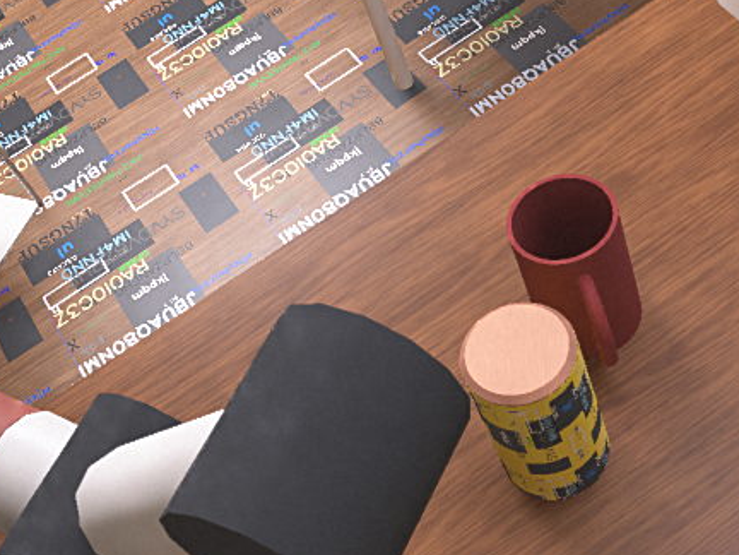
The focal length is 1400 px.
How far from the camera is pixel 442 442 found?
22.36 inches

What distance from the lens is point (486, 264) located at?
3.135ft

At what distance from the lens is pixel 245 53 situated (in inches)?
89.74

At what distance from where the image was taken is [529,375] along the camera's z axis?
750 millimetres

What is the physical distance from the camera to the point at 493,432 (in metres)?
0.790

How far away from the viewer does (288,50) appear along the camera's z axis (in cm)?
225.5

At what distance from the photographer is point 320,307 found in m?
0.570

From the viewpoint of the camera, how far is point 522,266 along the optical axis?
0.835 m
